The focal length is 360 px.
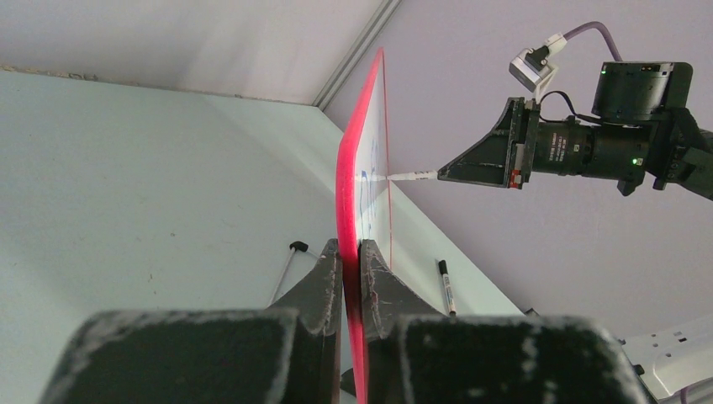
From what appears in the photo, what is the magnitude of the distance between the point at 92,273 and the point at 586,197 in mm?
822

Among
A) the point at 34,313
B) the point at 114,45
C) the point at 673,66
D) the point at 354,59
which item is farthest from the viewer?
the point at 354,59

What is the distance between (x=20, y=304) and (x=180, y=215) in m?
0.16

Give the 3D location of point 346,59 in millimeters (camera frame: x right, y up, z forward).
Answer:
(-30, 352, 889)

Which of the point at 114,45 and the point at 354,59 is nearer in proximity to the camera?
the point at 114,45

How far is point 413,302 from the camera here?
84 millimetres

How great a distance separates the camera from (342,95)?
934 millimetres

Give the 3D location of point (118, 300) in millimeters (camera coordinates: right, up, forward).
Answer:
(-194, -79, 289)

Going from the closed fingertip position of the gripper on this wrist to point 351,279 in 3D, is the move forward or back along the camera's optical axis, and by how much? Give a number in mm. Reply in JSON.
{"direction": "back", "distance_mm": 33}

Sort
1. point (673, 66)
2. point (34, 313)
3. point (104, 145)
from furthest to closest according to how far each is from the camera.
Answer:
point (104, 145)
point (673, 66)
point (34, 313)

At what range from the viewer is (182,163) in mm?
456

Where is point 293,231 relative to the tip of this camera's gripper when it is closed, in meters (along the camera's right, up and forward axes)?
(-0.088, -0.022, 0.348)

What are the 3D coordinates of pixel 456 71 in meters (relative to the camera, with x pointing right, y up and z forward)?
(0.218, 0.293, 0.805)

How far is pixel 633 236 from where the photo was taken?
717 mm

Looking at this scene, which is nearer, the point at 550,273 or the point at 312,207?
the point at 312,207

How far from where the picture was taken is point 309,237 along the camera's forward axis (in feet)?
1.67

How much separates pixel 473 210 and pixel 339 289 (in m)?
0.80

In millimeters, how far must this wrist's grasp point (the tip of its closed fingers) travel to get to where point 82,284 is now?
257

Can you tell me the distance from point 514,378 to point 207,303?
351mm

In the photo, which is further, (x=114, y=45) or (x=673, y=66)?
(x=114, y=45)

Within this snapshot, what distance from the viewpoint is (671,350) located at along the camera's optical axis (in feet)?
1.47

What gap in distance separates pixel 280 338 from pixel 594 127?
1.416ft

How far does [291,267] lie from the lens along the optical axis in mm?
441

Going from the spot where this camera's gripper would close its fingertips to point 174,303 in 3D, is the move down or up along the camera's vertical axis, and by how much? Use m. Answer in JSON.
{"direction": "down", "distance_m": 0.070}

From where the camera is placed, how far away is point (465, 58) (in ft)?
2.60

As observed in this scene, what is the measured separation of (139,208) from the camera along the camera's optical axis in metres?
0.37

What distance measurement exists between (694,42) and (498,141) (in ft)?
1.74
